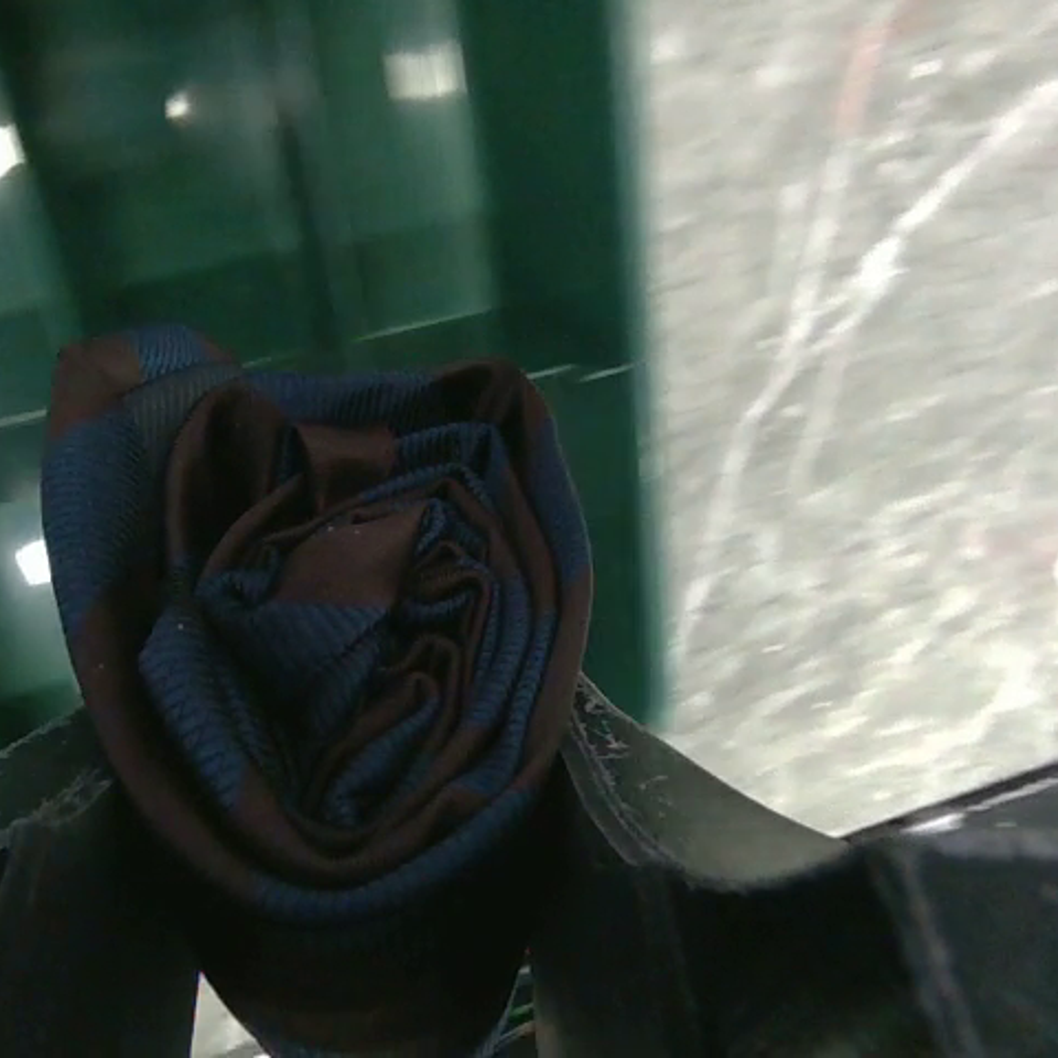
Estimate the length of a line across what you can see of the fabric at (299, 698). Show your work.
Real size ~ 4.9 cm
Edges: (79, 674), (565, 727)
Size in the image = sqrt((565 - 79)**2 + (727 - 674)**2) = 489 px
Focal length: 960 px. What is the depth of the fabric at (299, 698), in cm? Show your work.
Depth = focal length * real size / size in the image = 960 * 4.9 / 489 = 9.6 cm
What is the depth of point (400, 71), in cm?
25.5
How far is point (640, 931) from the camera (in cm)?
6.4
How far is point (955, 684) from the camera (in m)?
0.42
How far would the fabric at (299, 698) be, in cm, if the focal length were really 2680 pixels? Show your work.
Depth = focal length * real size / size in the image = 2680 * 4.9 / 489 = 26.9 cm
